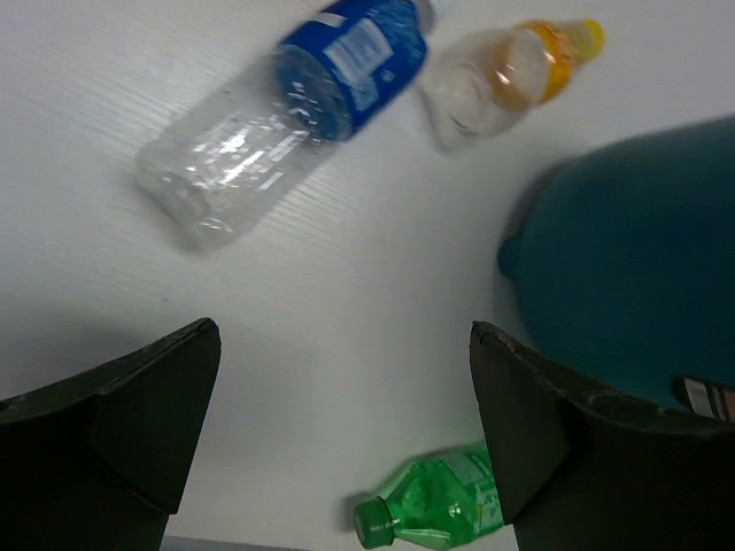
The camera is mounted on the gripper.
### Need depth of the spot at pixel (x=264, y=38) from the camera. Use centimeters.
Somewhere near 26.3 cm.

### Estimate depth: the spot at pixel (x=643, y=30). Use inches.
It's about 16.0 in away.

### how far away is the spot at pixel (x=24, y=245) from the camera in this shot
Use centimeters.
Roughly 22.5 cm from the viewpoint.

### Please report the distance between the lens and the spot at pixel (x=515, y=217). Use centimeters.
That's 36.6 cm.

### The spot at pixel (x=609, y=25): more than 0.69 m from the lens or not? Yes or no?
No.

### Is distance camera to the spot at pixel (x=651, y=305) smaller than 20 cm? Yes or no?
No.

